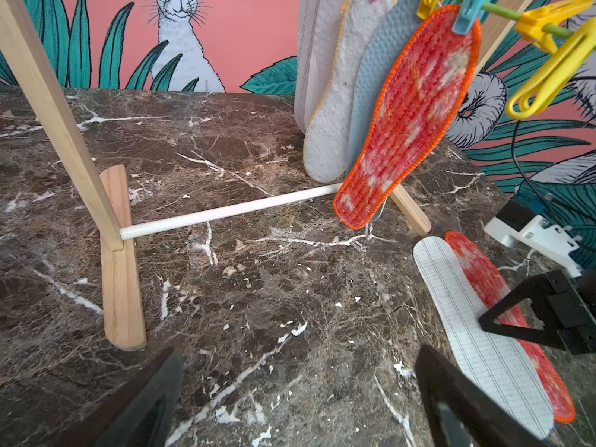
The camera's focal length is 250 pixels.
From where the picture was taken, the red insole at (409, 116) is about 9.7 inches away.
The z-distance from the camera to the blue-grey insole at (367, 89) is 10.8 inches.
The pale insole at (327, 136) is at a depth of 13.6 inches.
